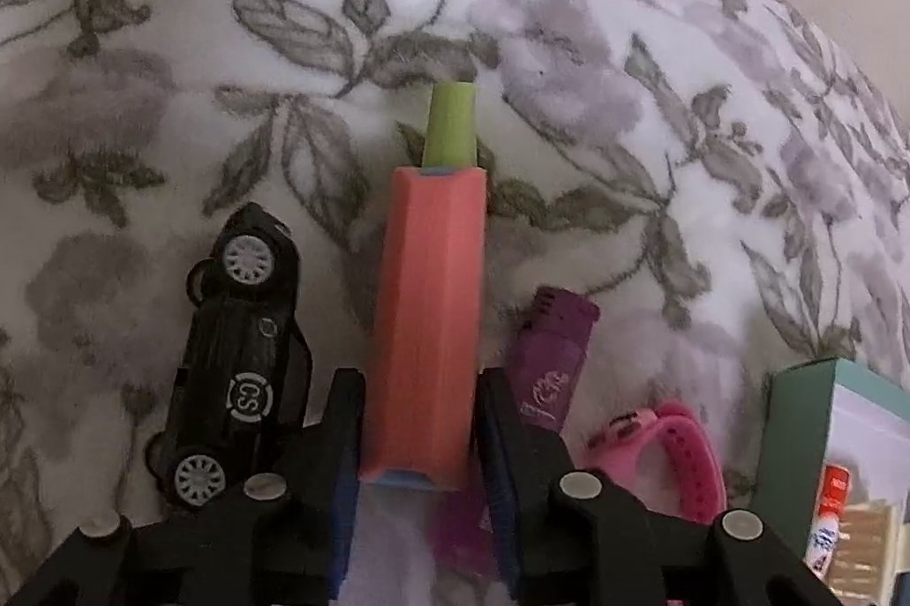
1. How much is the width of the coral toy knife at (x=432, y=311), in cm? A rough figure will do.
2 centimeters
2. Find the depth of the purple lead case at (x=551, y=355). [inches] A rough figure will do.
5 inches
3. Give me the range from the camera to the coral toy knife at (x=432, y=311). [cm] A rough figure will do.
11 centimeters
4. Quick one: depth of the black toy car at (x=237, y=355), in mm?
100 millimeters
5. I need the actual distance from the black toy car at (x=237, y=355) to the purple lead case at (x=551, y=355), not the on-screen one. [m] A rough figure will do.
0.08 meters
